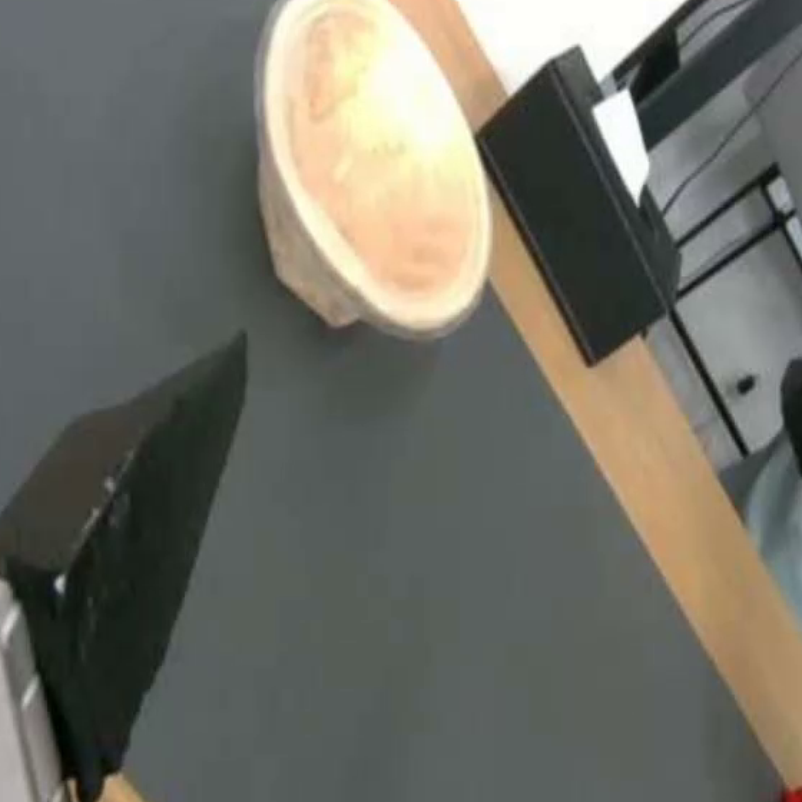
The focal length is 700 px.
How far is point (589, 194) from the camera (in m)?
0.612
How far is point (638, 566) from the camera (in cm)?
59.1
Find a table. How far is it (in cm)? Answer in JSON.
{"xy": [648, 437], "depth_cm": 72.0}
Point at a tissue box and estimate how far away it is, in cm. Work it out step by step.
Pixel: (575, 215)
Endpoints: (522, 236), (626, 186)
Size in the image = √((626 − 522)² + (236 − 186)²) = 115 px
True size ≈ 9.8 cm
Depth = focal length × true size ÷ size in the image = 700 × 9.8 ÷ 115 = 59.7 cm
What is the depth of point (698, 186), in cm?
294.9
